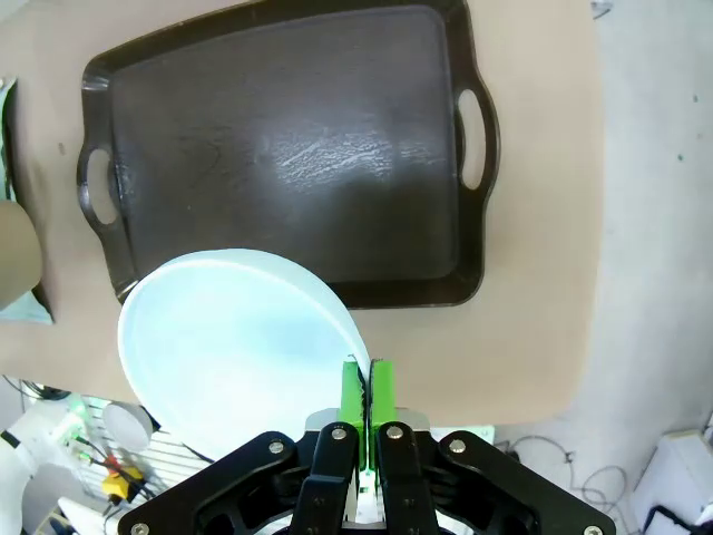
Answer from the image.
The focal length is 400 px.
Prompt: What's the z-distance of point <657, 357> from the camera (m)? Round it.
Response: 1.31 m

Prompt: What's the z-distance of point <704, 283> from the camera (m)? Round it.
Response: 1.18 m

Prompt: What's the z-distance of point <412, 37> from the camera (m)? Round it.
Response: 0.31 m

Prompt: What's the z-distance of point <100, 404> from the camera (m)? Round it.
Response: 0.71 m

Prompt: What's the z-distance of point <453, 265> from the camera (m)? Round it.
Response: 0.37 m

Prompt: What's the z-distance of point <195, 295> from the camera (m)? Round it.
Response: 0.16 m

